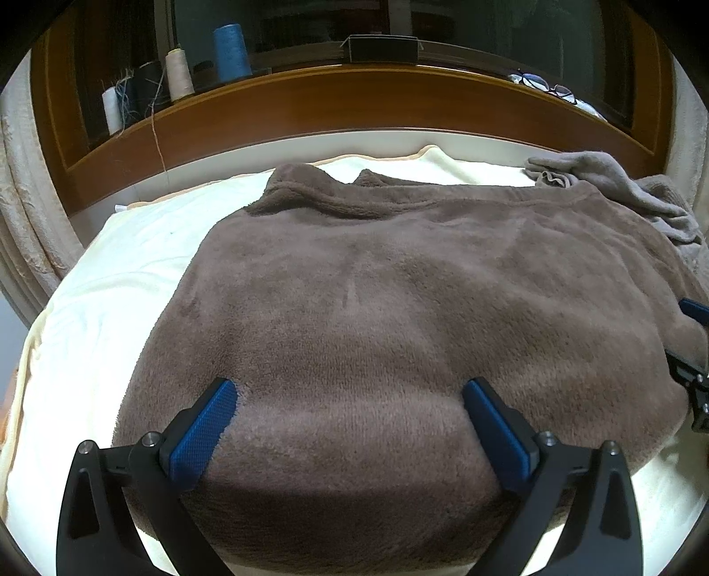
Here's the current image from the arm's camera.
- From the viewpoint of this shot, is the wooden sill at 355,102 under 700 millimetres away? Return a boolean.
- true
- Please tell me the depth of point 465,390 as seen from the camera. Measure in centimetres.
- roughly 9.3 centimetres
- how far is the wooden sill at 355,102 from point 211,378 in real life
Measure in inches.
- roughly 15.1 inches
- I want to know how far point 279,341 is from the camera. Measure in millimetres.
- roughly 110 millimetres
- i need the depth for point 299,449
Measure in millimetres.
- roughly 78 millimetres
